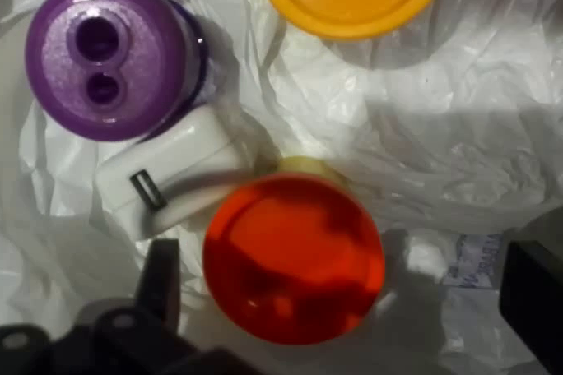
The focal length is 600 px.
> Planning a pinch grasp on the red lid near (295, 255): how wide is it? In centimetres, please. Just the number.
5.0
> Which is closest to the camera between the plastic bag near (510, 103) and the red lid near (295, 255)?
red lid
